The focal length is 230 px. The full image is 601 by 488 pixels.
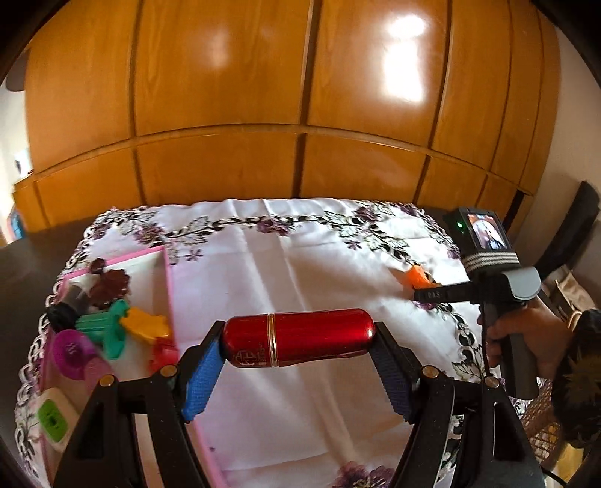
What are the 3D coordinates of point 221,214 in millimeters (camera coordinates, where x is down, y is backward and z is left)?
(-92, -419, 147)

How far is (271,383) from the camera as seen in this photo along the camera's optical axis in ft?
0.641

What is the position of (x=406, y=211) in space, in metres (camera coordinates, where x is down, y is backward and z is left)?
(-0.128, -0.531, -0.272)

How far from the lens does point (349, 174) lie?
552 mm

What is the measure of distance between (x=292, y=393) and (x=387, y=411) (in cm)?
9.6

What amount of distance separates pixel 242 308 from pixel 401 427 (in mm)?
219

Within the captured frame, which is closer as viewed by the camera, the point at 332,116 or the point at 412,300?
the point at 412,300

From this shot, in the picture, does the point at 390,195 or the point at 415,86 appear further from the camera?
the point at 390,195

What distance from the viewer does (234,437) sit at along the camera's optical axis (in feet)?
0.485

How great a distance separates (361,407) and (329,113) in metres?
0.539

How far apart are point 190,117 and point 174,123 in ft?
0.128

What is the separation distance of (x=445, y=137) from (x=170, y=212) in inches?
30.29

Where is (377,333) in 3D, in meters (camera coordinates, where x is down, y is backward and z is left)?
(0.033, -0.099, -0.036)

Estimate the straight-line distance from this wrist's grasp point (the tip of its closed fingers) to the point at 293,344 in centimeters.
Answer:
3.6

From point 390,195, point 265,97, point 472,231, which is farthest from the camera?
point 390,195

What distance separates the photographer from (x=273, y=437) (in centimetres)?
15.3

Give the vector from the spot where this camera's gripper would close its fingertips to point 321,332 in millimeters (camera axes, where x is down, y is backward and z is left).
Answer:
(-4, 33, -10)

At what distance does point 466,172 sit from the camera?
617 millimetres

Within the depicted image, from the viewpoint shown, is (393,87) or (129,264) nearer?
(129,264)

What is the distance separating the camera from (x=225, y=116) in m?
0.394

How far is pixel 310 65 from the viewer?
1.166 feet

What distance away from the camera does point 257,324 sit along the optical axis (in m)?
0.098

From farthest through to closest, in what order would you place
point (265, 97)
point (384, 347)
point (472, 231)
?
1. point (265, 97)
2. point (472, 231)
3. point (384, 347)

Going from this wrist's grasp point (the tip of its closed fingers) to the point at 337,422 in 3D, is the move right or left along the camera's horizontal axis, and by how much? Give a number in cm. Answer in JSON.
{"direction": "right", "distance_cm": 3.5}

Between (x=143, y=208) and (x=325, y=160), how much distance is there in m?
0.440

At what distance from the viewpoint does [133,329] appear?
18.3cm

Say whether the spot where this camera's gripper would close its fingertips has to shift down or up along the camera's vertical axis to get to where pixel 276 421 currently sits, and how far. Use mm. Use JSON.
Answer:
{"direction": "down", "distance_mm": 103}
